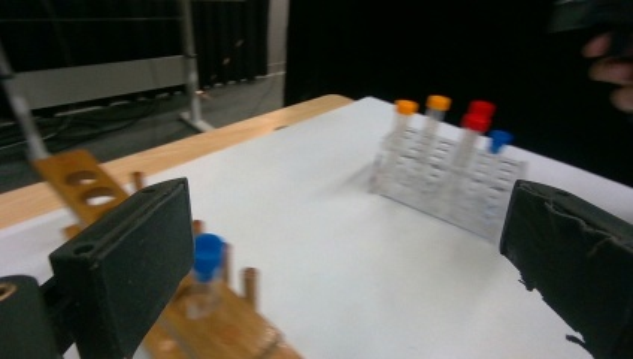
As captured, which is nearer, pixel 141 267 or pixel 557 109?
pixel 141 267

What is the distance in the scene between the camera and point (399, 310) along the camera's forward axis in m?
0.275

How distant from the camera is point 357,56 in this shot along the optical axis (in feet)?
4.693

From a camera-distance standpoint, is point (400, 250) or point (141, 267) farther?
point (400, 250)

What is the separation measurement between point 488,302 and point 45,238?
1.344ft

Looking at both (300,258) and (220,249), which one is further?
(300,258)

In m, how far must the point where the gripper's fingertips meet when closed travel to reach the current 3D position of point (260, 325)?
0.087

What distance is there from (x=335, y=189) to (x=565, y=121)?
2.655ft

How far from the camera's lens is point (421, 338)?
0.835 ft

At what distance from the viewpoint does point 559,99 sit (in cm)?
86.5

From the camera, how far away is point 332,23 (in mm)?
1495

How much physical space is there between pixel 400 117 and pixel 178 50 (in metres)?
2.106

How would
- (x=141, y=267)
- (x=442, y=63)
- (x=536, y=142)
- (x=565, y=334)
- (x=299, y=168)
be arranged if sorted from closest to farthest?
(x=141, y=267) → (x=565, y=334) → (x=299, y=168) → (x=536, y=142) → (x=442, y=63)

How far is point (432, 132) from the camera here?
40.4 centimetres

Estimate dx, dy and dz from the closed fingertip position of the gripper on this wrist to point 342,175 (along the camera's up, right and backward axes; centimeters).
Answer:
(1.3, 2.6, -33.1)

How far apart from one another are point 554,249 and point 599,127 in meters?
1.007

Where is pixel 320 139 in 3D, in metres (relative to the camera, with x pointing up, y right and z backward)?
(0.066, 0.006, -0.530)

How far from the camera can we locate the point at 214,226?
0.336 metres

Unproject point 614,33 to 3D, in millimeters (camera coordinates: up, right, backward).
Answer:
(130, 265, -288)

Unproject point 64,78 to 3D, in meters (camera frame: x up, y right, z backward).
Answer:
(0.432, -1.071, -1.368)

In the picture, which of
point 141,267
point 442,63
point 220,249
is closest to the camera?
point 141,267

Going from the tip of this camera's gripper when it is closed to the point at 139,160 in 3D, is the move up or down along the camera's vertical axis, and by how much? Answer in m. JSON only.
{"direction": "up", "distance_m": 0.035}

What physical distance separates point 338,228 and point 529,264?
10.89 inches

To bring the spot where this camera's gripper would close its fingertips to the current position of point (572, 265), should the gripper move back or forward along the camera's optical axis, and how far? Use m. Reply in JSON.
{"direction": "back", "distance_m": 0.046}

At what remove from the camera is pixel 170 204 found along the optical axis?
73mm

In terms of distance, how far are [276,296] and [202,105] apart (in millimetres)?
2103

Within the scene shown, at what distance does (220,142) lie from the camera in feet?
1.725
